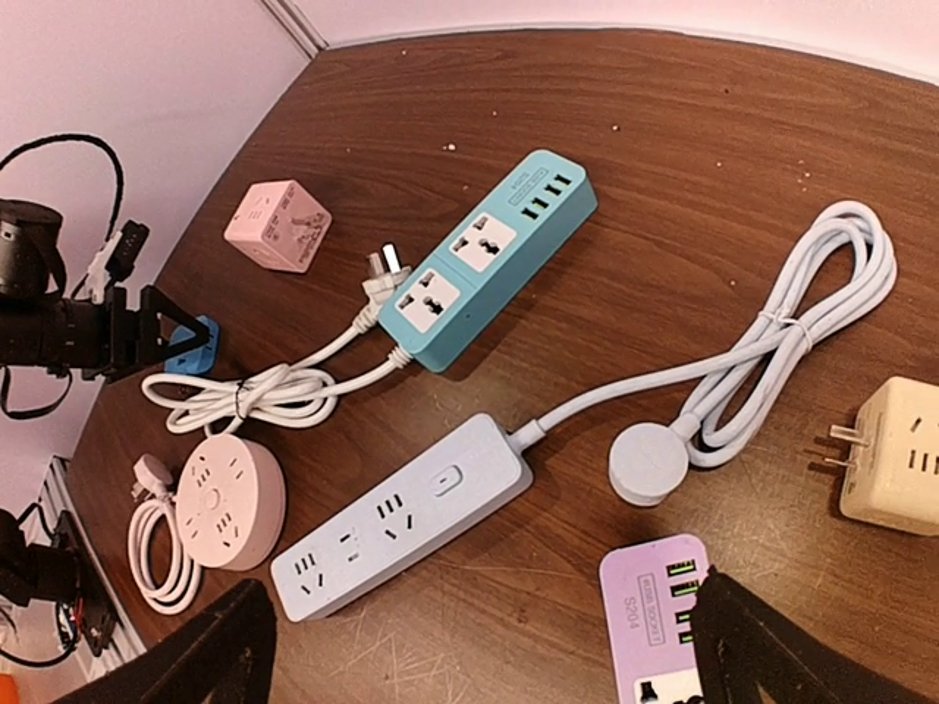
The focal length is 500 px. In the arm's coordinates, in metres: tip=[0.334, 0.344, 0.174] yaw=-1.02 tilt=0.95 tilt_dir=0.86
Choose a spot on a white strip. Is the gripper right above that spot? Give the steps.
White strip: pixel (426, 536)
Spot straight below the gripper: (602, 593)
Gap right in the picture ≈ -0.090 m
Gap up in the picture ≈ 0.034 m
Picture right, in the arm's axes = (cos(yaw), sin(yaw)) = (cos(-1.02), sin(-1.02)) = (0.523, -0.852)
Picture up, in the arm's axes = (-sin(yaw), cos(yaw)) = (0.852, 0.523)
Move = gap right × picture right + gap up × picture up = -0.090 × (0.523, -0.852) + 0.034 × (0.852, 0.523) = (-0.018, 0.094) m
Target = tip + move = (0.334, 0.344) + (-0.018, 0.094) = (0.316, 0.438) m
Distance to move = √((-0.018)² + 0.094²) = 0.096 m
Lined up (within 0.02 m)? 0.096 ≥ 0.02, so no
